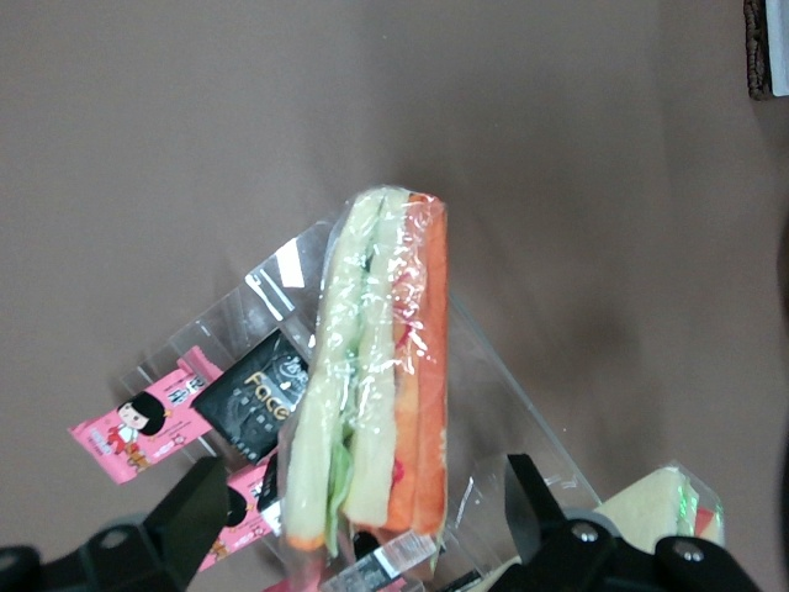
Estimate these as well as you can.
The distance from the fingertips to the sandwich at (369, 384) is 2.4 cm.
